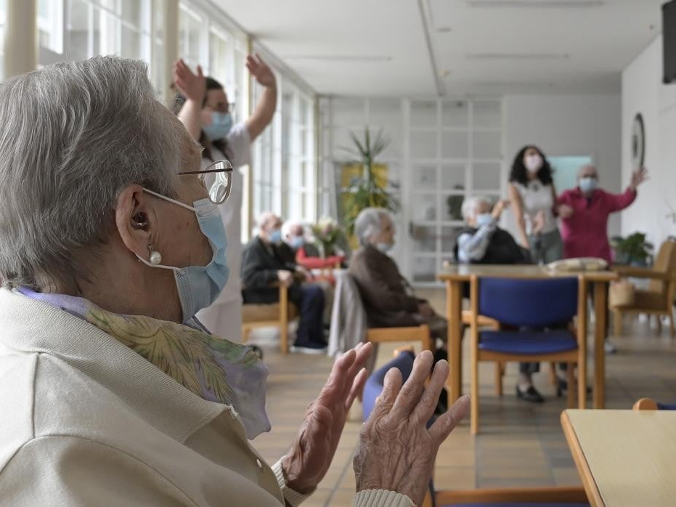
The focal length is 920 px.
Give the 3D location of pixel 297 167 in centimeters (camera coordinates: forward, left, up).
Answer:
(1410, 63, 133)

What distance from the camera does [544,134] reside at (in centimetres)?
1526

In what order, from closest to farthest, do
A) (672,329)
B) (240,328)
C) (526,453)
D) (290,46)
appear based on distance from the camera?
1. (240,328)
2. (526,453)
3. (672,329)
4. (290,46)

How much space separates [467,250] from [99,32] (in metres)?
2.91

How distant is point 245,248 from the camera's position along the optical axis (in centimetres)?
756

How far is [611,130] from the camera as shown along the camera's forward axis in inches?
596

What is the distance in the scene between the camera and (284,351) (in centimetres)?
736

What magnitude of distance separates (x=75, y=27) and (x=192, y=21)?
2925 millimetres

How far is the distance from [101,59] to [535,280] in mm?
3606

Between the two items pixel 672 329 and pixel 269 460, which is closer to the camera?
pixel 269 460

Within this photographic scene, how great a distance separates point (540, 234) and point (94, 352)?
625 cm

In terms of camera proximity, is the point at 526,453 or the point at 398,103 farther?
the point at 398,103

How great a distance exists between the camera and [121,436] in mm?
932

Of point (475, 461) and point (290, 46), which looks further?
point (290, 46)

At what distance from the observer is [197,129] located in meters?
2.97

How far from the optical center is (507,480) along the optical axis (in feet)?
12.3

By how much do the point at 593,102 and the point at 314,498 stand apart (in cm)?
1293

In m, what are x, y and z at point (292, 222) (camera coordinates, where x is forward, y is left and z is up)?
(10.18, 0.50, 0.34)

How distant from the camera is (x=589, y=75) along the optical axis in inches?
527

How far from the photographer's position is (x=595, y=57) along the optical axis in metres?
11.8

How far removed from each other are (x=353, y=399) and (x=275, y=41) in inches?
385

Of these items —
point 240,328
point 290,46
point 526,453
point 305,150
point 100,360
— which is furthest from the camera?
point 305,150

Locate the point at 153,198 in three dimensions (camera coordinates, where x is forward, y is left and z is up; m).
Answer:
(1.13, 0.23, 0.07)
